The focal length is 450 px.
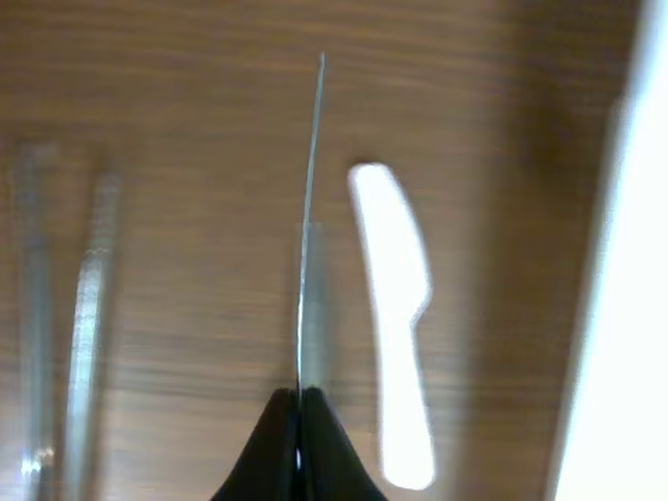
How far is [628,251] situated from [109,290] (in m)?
0.261

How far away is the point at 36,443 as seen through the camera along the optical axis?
235mm

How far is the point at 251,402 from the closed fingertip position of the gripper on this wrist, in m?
0.155

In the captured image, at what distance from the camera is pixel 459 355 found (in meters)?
0.240

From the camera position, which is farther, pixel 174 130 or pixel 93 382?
pixel 93 382

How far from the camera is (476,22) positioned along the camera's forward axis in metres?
0.208

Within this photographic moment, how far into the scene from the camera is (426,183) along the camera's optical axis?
22.1 cm

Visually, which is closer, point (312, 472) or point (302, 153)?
point (312, 472)

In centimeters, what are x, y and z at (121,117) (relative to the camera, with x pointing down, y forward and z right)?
(-6.3, 20.6, -10.0)

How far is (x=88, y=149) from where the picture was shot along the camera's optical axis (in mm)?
208

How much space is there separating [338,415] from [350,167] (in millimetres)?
131

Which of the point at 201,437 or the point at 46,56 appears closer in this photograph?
the point at 46,56

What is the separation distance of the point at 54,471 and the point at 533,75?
1.055 feet

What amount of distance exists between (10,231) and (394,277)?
0.192m

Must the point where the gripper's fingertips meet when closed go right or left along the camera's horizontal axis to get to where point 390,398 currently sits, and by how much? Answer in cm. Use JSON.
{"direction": "right", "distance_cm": 3.7}

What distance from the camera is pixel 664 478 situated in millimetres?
259

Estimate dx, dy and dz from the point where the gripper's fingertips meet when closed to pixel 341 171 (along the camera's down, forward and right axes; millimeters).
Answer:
(-72, 122, 11)

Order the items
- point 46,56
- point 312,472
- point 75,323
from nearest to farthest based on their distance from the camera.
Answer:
1. point 312,472
2. point 46,56
3. point 75,323

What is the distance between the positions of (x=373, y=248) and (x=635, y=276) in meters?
0.134

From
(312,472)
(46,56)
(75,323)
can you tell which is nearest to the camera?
(312,472)

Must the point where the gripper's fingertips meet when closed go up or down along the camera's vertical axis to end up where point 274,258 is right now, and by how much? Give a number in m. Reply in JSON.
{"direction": "up", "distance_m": 0.030}

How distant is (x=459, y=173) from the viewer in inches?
8.70

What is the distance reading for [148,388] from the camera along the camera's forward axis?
233 millimetres

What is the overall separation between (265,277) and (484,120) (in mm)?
129

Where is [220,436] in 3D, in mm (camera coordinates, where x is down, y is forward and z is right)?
(101, 241, -62)

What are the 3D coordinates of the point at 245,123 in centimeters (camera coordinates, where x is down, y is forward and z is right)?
(-6.0, 21.0, -4.2)

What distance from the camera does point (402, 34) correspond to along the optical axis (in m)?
0.207
